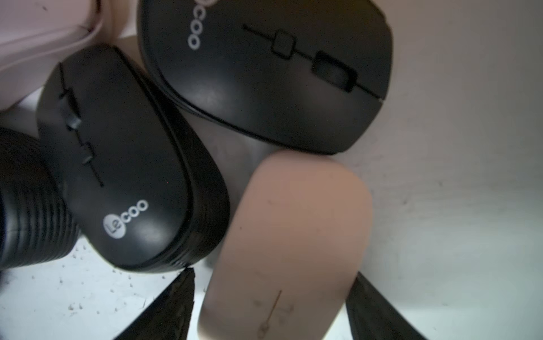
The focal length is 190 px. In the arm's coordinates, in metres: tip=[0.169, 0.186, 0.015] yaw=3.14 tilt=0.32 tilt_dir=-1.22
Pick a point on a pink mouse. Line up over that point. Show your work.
Pink mouse: at (293, 229)
Where the gripper would land: (272, 266)
Offset right in the picture: about 0.011 m
Offset up in the picture: about 0.030 m
Picture right, in the arm's axes = (cos(yaw), sin(yaw)) = (cos(3.14), sin(3.14)) = (-1.000, 0.002)
Picture up, in the arm's axes = (-sin(yaw), cos(yaw)) = (-0.002, -1.000)
Move = offset right * picture right + offset up * picture up = 0.011 * (-1.000, 0.002) + 0.030 * (-0.002, -1.000) = (-0.011, -0.030) m
Goal = tip + move = (0.169, 0.186) + (-0.011, -0.030) = (0.158, 0.156) m
Distance to move = sqrt((-0.011)^2 + (-0.030)^2) = 0.032 m
Lined up already (within 0.02 m)? 0.032 >= 0.02, so no
